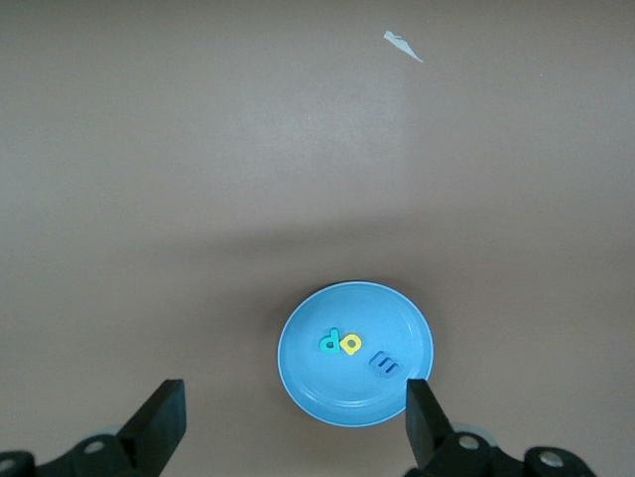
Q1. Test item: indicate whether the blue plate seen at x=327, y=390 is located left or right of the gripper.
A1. right

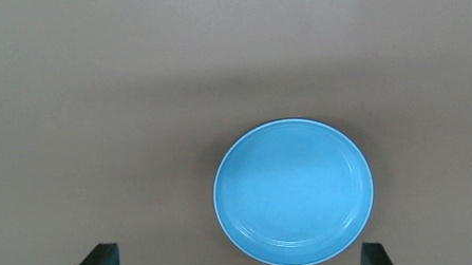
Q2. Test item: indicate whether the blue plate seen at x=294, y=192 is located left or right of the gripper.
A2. right

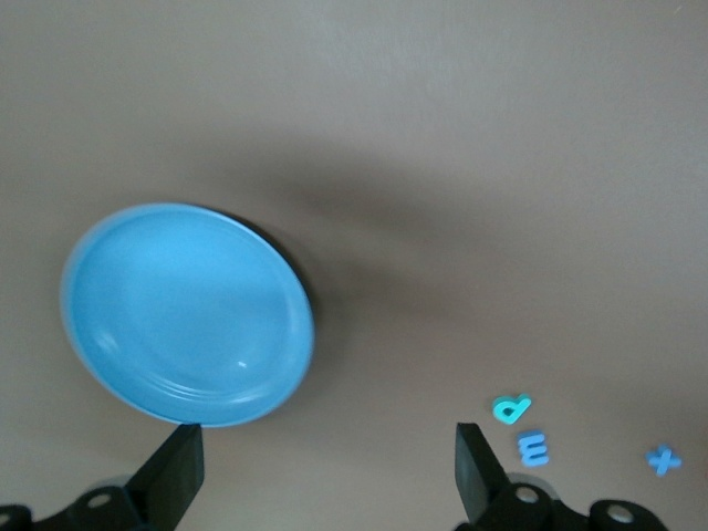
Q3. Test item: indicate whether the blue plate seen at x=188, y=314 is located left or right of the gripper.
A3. left

